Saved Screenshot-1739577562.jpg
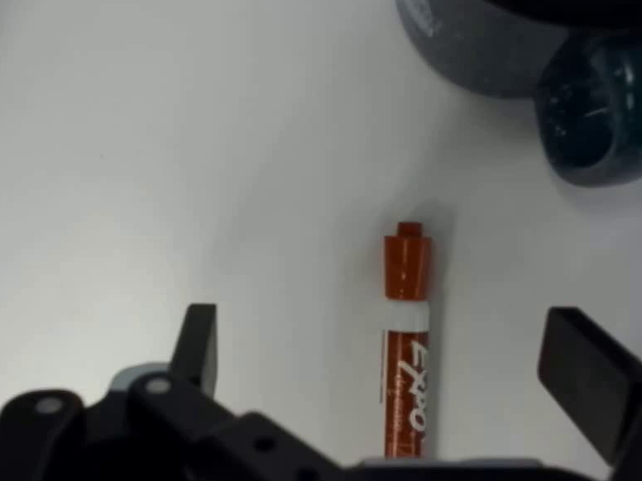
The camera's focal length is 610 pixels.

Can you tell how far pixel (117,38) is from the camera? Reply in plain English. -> Pixel (117,38) is at a depth of 24.9 centimetres.
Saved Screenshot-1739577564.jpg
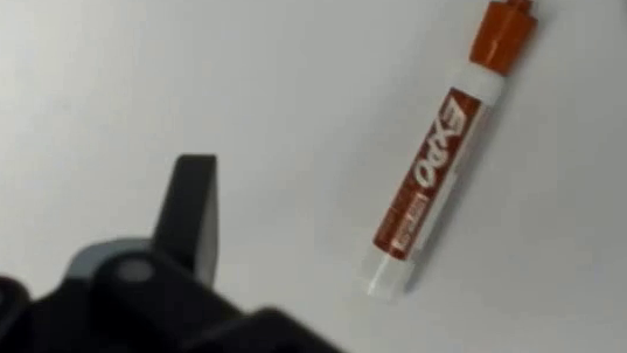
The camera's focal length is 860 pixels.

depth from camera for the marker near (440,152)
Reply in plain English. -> The camera is separated from the marker near (440,152) by 32.0 centimetres.
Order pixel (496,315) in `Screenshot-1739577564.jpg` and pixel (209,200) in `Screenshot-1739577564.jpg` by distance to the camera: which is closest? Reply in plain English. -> Between pixel (496,315) in `Screenshot-1739577564.jpg` and pixel (209,200) in `Screenshot-1739577564.jpg`, the one more in the foreground is pixel (209,200) in `Screenshot-1739577564.jpg`.
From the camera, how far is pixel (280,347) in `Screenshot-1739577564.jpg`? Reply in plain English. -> The scene depth at pixel (280,347) in `Screenshot-1739577564.jpg` is 9.4 centimetres.
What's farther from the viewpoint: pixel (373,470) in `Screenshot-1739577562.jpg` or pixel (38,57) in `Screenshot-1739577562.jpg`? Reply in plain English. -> For pixel (373,470) in `Screenshot-1739577562.jpg` versus pixel (38,57) in `Screenshot-1739577562.jpg`, the deeper object is pixel (38,57) in `Screenshot-1739577562.jpg`.
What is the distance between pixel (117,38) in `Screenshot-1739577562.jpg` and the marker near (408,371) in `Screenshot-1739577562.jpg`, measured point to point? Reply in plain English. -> distance from pixel (117,38) in `Screenshot-1739577562.jpg` to the marker near (408,371) in `Screenshot-1739577562.jpg` is roughly 18.0 centimetres
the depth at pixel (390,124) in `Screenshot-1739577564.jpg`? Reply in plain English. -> Pixel (390,124) in `Screenshot-1739577564.jpg` is at a depth of 32.7 centimetres.
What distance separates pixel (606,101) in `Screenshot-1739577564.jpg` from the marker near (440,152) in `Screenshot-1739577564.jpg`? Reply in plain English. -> The actual distance between pixel (606,101) in `Screenshot-1739577564.jpg` and the marker near (440,152) in `Screenshot-1739577564.jpg` is close to 6.5 centimetres.
